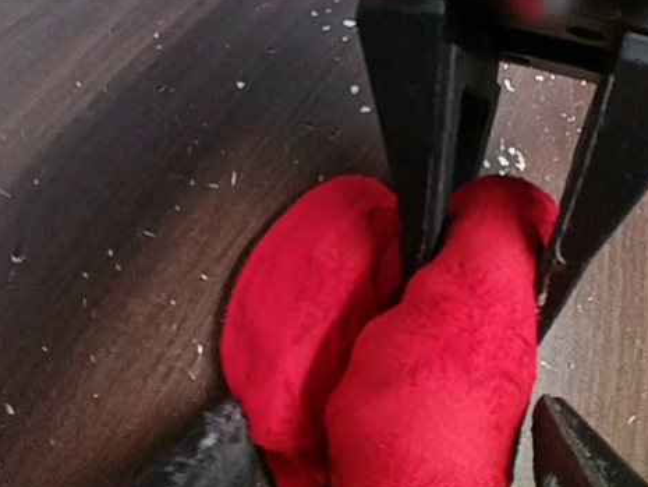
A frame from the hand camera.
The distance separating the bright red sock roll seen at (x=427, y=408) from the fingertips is 1 in.
